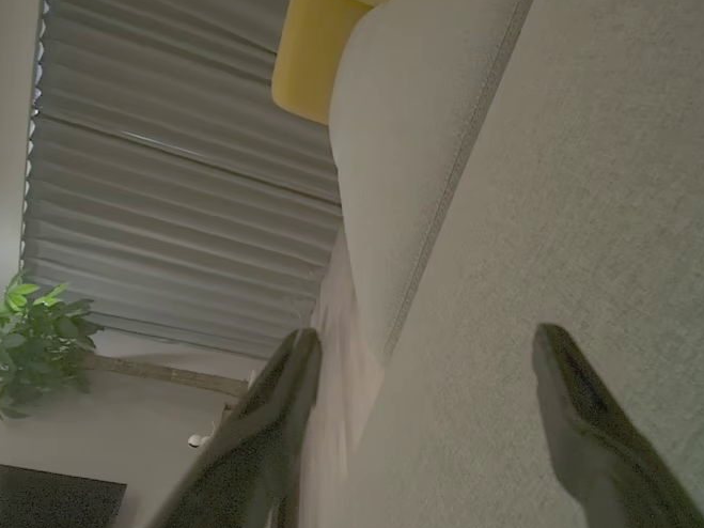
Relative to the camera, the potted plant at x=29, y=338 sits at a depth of 327.2 cm.
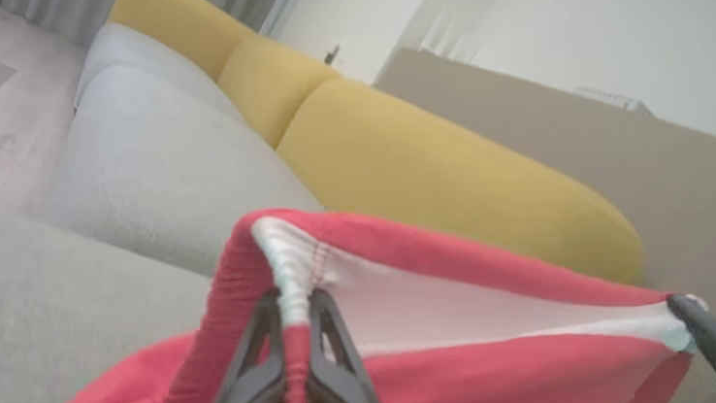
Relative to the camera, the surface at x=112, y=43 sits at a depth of 178.3 cm.
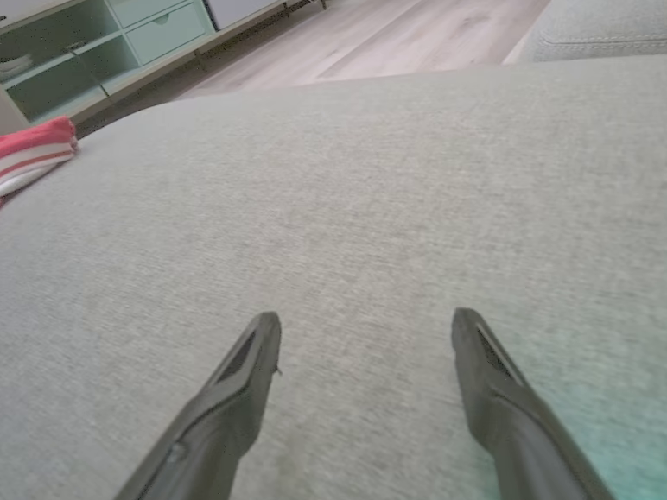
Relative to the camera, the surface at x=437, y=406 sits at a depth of 9.8 cm.
